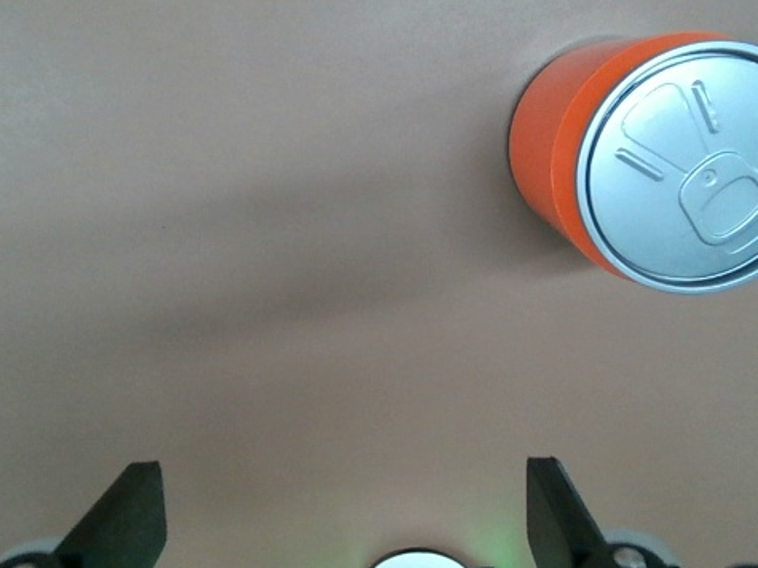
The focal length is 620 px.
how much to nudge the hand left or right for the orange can 19.7cm right
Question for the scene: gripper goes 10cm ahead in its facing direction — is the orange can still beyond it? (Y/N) Y
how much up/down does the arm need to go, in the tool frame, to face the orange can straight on 9.1cm up
